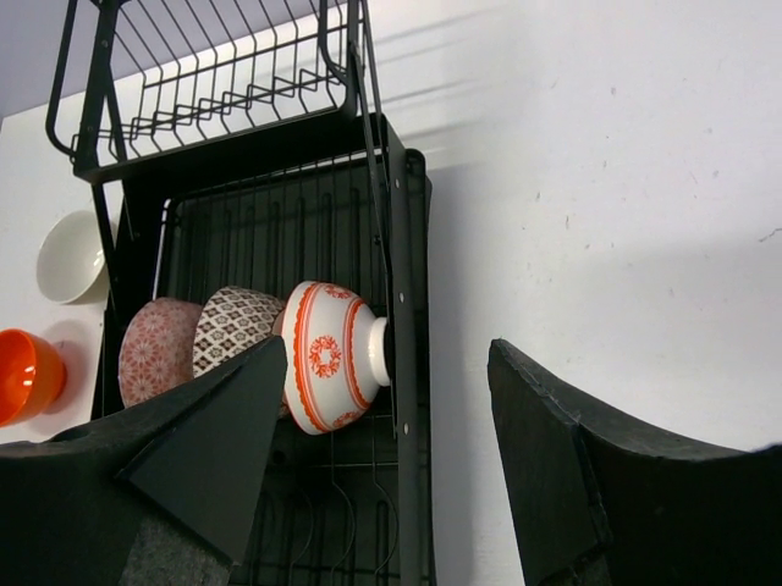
> Check whether the red-on-white bowl located at [332, 335] sits less than 8 cm away from the jaw tips. Answer yes or no.
No
